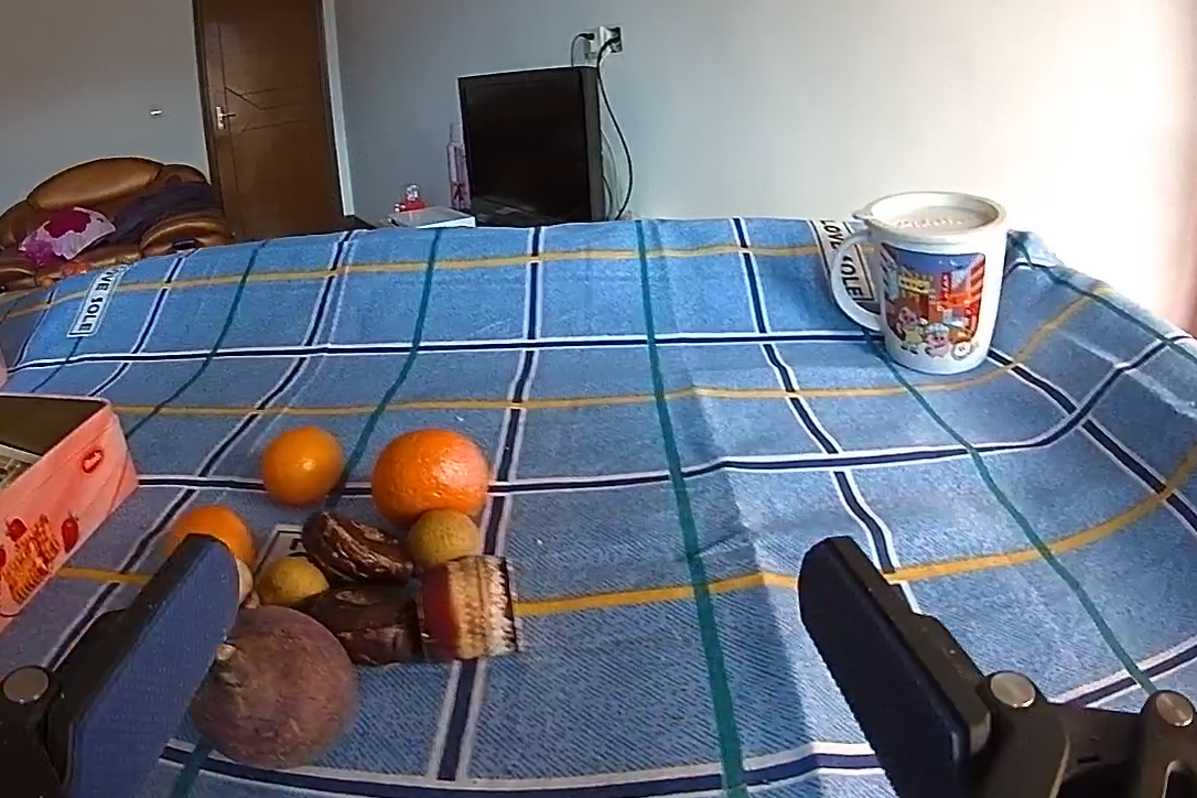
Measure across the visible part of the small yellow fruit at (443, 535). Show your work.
Real size ≈ 2.7 cm
Endpoints: (407, 547), (476, 526)
Apparent size = √((476 − 407)² + (547 − 526)²) = 72 px
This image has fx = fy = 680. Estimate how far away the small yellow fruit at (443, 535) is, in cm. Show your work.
Depth = focal length × real size ÷ apparent size = 680 × 2.7 ÷ 72 = 25.5 cm
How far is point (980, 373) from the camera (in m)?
0.35
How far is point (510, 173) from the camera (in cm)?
204.5
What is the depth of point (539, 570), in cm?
24.4
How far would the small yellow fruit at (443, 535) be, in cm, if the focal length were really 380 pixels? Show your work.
Depth = focal length × real size ÷ apparent size = 380 × 2.7 ÷ 72 = 14.2 cm
